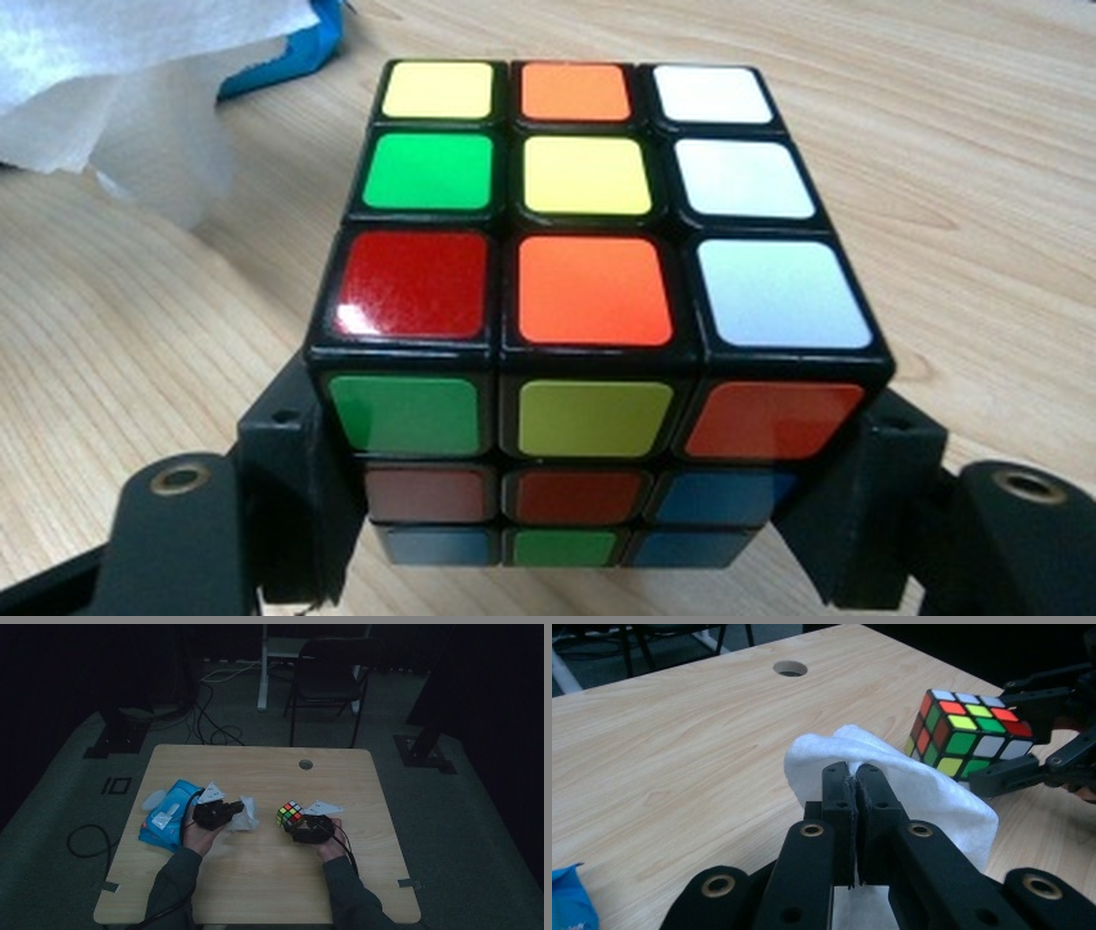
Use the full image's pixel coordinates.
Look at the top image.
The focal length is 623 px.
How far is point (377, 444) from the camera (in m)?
0.074
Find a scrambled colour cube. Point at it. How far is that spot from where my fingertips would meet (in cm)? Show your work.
Where the fingertips would meet: pixel (545, 368), depth ≈ 11.2 cm
Scrambled colour cube: pixel (577, 278), depth ≈ 6.8 cm
Forward = object depth - fingertip depth = 6.8 - 11.2 = -4.4 cm
Right of the fingertips ≈ 0.0 cm
Down from the fingertips ≈ -1.3 cm
Straight-line distance = √(forward² + right² + down²) = √((-4.4)² + 0.0² + (-1.3)²) = 4.6 cm
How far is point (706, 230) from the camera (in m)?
0.072
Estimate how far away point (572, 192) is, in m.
0.075
